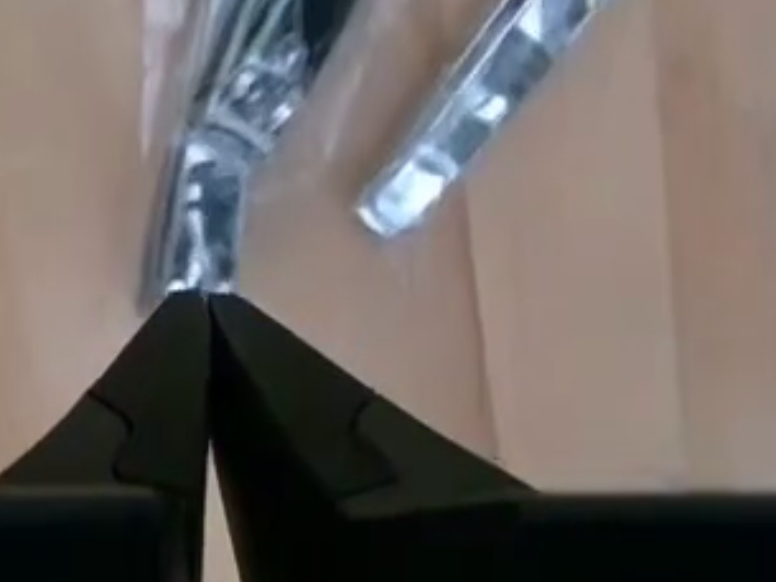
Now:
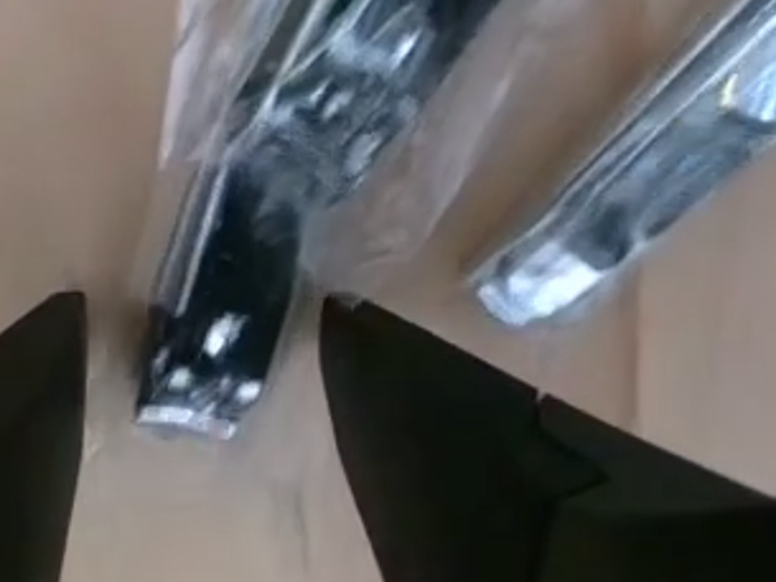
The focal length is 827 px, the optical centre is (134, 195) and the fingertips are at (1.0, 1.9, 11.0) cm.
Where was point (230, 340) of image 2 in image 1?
[204, 264]
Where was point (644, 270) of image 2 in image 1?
[466, 193]
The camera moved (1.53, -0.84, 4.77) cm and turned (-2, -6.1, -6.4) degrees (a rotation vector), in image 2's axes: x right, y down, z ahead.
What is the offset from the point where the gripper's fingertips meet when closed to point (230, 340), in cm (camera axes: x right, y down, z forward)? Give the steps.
In image 1: (204, 264)
Lens distortion: small
Without the rotation = (204, 264) rotated by (2, 6.1, 6.4) degrees = (287, 248)
Disparity in y = 248 − 340 = -92 px
Pixels from centre = 248 − 195 = 53 px
Depth = (focal length × move down − pixels from centre × move ahead) / disparity = (827 × (-0.84) − 53 × 4.77) / (-92) = (-694.68 − 252.81) / (-92) = -947.49 / (-92) = 10.3 cm
Right of the camera = (x − centre x) × depth / focal length = (230 − 134) × 10.3 / 827 = 1.2 cm
Down from the camera = (y − centre y) × depth / focal length = (340 − 195) × 10.3 / 827 = 1.8 cm
Offset = (right, down, depth) − fingertips = (1.2, 1.8, 10.3) − (1.0, 1.9, 11.0) = (0.2, -0.1, -0.7) cm
Between the fingers? yes
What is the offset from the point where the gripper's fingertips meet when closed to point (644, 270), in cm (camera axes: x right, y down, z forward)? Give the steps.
In image 1: (466, 193)
Lens distortion: small
Without the rotation = (466, 193) rotated by (2, 6.1, 6.4) degrees = (573, 207)
Disparity in x = 573 − 644 = -71 px
Pixels from centre = 573 − 134 = 439 px
Depth = (focal length × move right − pixels from centre × move ahead) / disparity = (827 × 1.53 − 439 × 4.77) / (-71) = (1265.31 − 2094.03) / (-71) = -828.72 / (-71) = 11.7 cm
Right of the camera = (x − centre x) × depth / focal length = (644 − 134) × 11.7 / 827 = 7.2 cm
Down from the camera = (y − centre y) × depth / focal length = (270 − 195) × 11.7 / 827 = 1.1 cm
Offset = (right, down, depth) − fingertips = (7.2, 1.1, 11.7) − (1.0, 1.9, 11.0) = (6.2, -0.8, 0.7) cm
Between the fingers? no
